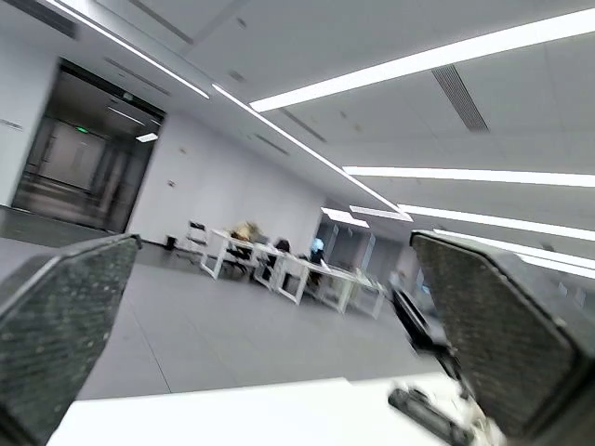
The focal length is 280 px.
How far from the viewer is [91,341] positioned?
72 mm

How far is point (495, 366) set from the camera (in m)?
0.060

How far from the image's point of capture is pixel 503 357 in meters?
0.058

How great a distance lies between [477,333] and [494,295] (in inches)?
0.47

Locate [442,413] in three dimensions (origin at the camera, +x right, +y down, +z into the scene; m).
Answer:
(0.385, 0.460, 0.712)

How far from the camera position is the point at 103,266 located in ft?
0.253

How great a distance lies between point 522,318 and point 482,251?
0.017 metres

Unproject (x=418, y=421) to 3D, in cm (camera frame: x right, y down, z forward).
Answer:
(31.7, 47.2, 69.9)

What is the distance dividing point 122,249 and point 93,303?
0.019 m

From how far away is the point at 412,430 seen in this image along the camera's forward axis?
26.13 inches

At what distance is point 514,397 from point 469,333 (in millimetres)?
16

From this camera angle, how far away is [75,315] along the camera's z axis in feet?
0.215

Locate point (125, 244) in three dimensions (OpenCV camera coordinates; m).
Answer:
(-0.052, 0.004, 0.088)

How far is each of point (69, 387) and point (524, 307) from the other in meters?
0.096

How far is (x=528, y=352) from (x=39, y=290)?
0.093 m

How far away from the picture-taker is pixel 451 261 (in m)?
0.075

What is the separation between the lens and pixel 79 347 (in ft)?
0.219

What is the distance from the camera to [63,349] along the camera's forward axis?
0.200ft
